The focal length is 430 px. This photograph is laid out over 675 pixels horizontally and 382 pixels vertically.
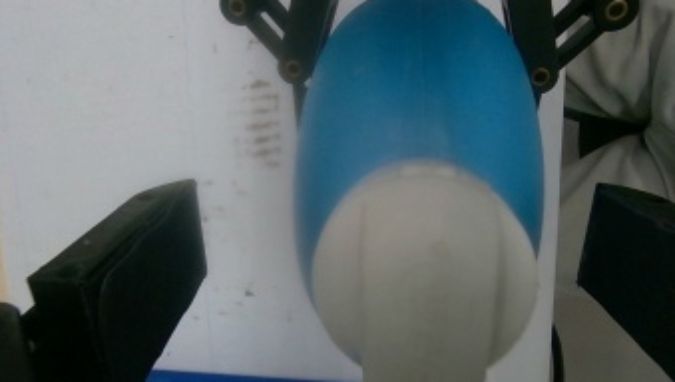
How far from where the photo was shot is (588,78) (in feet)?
1.486

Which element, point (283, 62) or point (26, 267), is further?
point (26, 267)

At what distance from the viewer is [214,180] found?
373 millimetres

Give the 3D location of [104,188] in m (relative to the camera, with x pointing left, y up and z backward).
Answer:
(0.209, 0.003, -0.390)

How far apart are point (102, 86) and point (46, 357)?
0.370m

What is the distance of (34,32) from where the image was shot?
0.377m

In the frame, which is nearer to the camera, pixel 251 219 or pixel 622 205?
pixel 622 205

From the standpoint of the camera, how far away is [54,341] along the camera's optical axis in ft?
0.206

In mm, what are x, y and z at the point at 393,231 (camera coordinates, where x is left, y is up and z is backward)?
(-7, -5, -56)

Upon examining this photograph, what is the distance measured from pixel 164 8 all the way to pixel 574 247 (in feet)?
1.512

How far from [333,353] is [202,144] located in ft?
0.703

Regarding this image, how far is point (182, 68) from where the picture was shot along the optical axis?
1.188ft

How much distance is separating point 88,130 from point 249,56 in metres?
0.162

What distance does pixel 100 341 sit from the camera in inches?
2.50

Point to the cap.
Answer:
(425, 285)

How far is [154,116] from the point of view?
37.2 cm

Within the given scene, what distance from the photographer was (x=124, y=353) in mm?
69

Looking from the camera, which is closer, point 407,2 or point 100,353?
point 100,353
